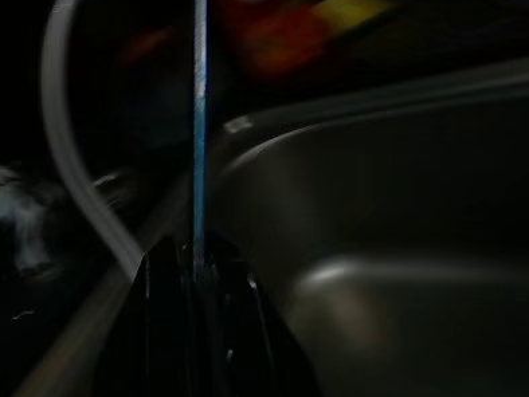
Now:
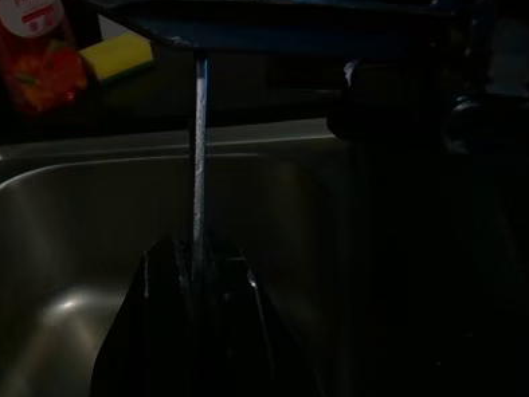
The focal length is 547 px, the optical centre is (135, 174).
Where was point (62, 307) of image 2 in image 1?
[316, 279]
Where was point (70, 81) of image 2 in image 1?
[306, 40]
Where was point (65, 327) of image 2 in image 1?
[322, 299]
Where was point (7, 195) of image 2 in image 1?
[252, 164]
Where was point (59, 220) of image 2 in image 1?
[307, 188]
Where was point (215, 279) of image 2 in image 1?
on the gripper
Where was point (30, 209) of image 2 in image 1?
[275, 178]
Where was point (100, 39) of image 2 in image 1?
out of view
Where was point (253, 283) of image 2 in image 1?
on the gripper
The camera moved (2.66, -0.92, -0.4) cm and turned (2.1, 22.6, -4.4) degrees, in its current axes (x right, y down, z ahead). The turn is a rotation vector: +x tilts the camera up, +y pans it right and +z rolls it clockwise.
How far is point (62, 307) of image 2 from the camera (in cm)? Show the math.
In image 1: (316, 279)
Lens distortion: small
Without the rotation = (316, 279) rotated by (-2.1, -22.6, 4.4) degrees = (86, 300)
Disparity in x = 86 − 62 = 24 px
Pixels from centre = 86 − 135 = -49 px
Depth = (focal length × move right − pixels from centre × move ahead) / disparity = (547 × 2.66 − (-49) × (-0.4)) / 24 = (1455.02 − 19.6) / 24 = 1435.42 / 24 = 59.8 cm
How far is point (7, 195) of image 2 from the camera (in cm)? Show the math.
In image 1: (252, 164)
Lens distortion: small
Without the rotation = (252, 164) rotated by (-2.1, -22.6, 4.4) degrees = (33, 185)
Disparity in x = 33 − 7 = 26 px
Pixels from centre = 33 − 135 = -102 px
Depth = (focal length × move right − pixels from centre × move ahead) / disparity = (547 × 2.66 − (-102) × (-0.4)) / 26 = (1455.02 − 40.8) / 26 = 1414.22 / 26 = 54.4 cm
